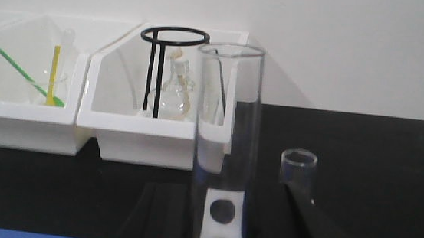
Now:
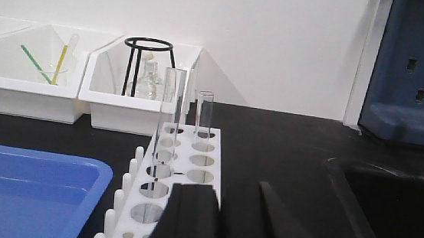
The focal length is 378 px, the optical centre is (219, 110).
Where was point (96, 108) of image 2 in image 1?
[104, 135]
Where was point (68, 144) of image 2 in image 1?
[64, 194]
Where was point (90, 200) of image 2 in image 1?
out of view
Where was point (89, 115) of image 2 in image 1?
[96, 142]
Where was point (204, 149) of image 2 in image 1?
out of view
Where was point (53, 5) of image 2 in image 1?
out of view
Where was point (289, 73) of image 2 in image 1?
[371, 61]
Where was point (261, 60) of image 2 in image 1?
[330, 44]
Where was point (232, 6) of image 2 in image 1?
out of view
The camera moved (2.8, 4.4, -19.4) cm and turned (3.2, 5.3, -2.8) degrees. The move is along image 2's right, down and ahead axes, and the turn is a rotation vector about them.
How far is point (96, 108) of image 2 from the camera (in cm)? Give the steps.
Same point in image 1: (104, 135)
Lens distortion: small
Corrected for the turn = (104, 135) rotated by (-3.2, -5.3, 2.8) degrees = (62, 151)
Parallax in y = 151 − 108 = 43 px
Pixels from centre = 151 − 110 = 41 px
Depth = (focal length × move down − pixels from centre × move ahead) ÷ parallax = (378 × 4.4 − 41 × (-19.4)) ÷ 43 = (1663.2 − (-795.4)) ÷ 43 = 2458.6 ÷ 43 = 57.2 cm
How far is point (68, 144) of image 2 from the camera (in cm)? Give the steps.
Same point in image 1: (64, 194)
Lens distortion: small
Corrected for the turn = (64, 194) rotated by (-3.2, -5.3, 2.8) degrees = (14, 212)
Parallax in y = 212 − 144 = 68 px
Pixels from centre = 212 − 110 = 102 px
Depth = (focal length × move down − pixels from centre × move ahead) ÷ parallax = (378 × 4.4 − 102 × (-19.4)) ÷ 68 = (1663.2 − (-1978.8)) ÷ 68 = 3642 ÷ 68 = 53.6 cm
